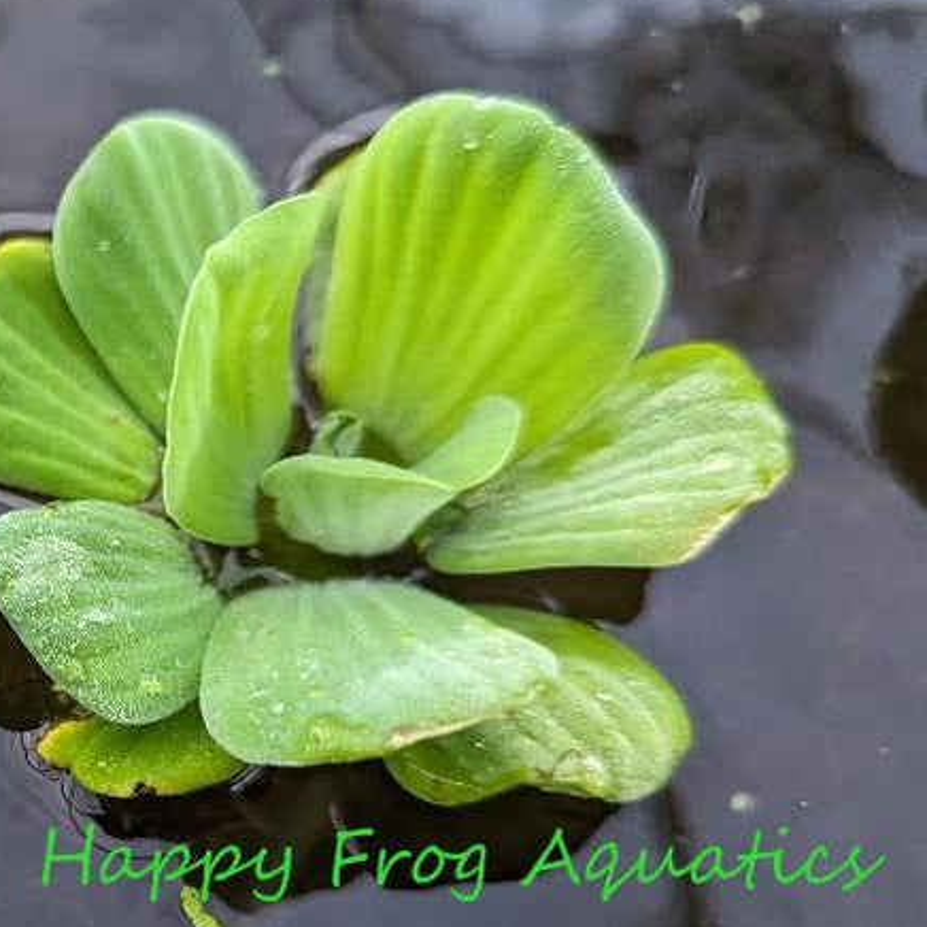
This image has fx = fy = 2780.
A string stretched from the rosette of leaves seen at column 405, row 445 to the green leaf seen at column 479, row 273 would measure 2.6 cm.
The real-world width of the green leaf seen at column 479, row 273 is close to 4.0 cm.
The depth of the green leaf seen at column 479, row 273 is 33.6 cm.
